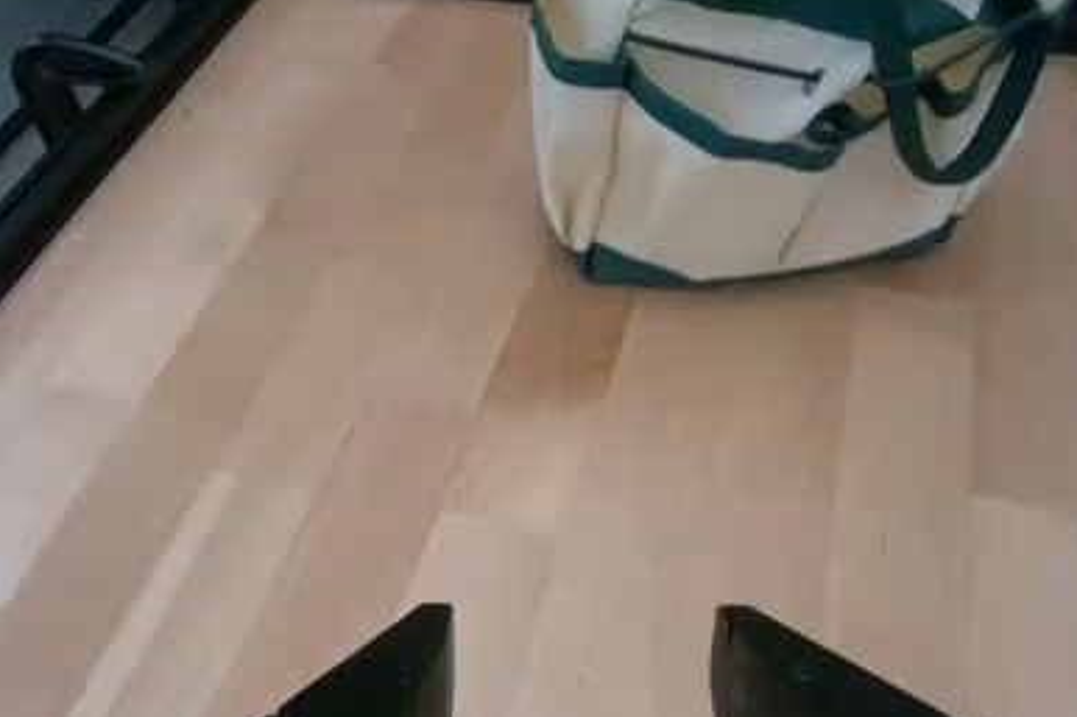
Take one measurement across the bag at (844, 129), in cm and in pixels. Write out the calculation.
Physical size ≈ 17.4 cm
Endpoints: (537, 129), (1017, 129)
Size in pixels = 1017 − 537 = 480 px
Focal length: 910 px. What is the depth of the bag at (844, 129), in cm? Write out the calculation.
Distance = focal length × physical size / size in pixels = 910 × 17.4 / 480 = 33.0 cm
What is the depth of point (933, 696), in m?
0.287
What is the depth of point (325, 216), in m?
0.443
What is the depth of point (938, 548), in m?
0.317
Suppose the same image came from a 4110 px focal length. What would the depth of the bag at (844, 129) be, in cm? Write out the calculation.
Distance = focal length × physical size / size in pixels = 4110 × 17.4 / 480 = 149.0 cm
